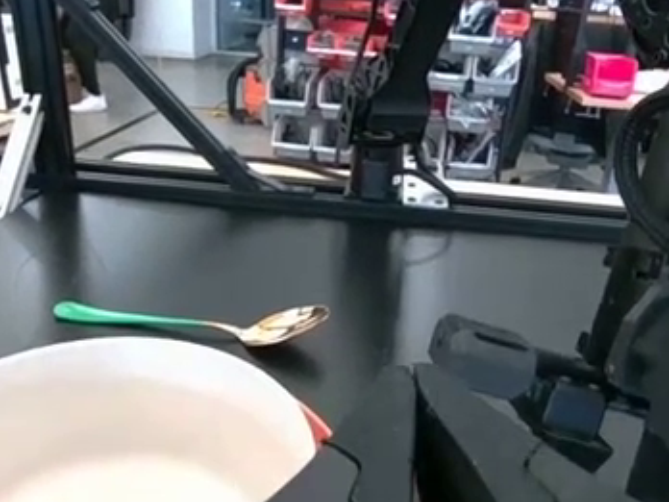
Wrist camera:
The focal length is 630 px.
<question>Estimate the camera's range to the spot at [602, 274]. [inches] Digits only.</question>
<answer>23.3</answer>
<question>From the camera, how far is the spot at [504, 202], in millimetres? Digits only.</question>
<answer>735</answer>
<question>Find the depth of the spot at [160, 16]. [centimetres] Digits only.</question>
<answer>456.9</answer>
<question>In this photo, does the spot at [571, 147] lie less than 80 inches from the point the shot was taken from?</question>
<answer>No.</answer>
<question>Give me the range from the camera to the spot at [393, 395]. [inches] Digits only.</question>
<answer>3.5</answer>
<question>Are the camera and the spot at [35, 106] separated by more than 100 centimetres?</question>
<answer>No.</answer>
